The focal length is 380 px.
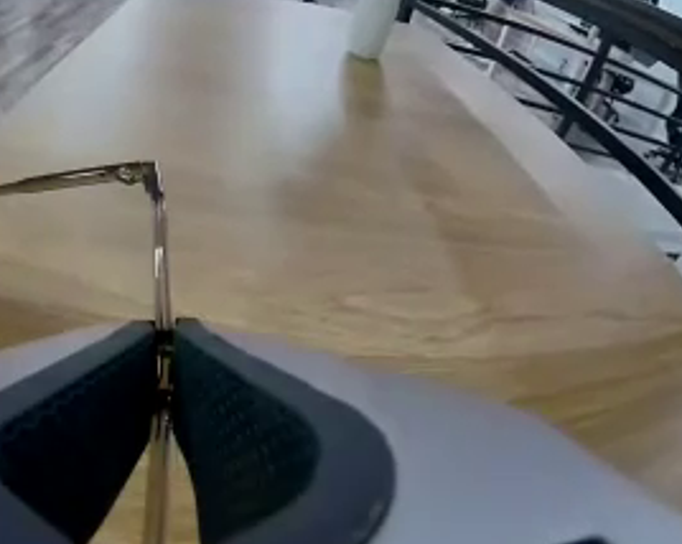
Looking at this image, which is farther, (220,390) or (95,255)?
(95,255)

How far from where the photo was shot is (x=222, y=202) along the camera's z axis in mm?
282

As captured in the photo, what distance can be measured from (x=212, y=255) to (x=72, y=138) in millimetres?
172

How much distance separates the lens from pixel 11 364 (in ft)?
0.217

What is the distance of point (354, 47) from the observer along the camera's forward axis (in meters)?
0.623

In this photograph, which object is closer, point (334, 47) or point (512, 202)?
point (512, 202)

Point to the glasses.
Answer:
(161, 232)

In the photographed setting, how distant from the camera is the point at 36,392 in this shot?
61 mm

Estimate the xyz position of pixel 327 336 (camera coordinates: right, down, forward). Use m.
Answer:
(-0.008, 0.038, 0.245)

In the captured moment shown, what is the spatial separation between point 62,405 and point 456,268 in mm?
301

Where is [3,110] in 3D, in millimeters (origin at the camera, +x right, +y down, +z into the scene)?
(-1482, -649, 1159)

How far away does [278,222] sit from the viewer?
29.0 cm

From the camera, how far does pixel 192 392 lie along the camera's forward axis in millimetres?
104

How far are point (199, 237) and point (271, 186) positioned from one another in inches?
3.45

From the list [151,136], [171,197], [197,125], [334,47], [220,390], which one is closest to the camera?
[220,390]

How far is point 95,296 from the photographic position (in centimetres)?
19.3

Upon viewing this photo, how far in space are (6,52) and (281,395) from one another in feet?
8.750

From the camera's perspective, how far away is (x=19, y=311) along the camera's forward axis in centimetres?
16.5
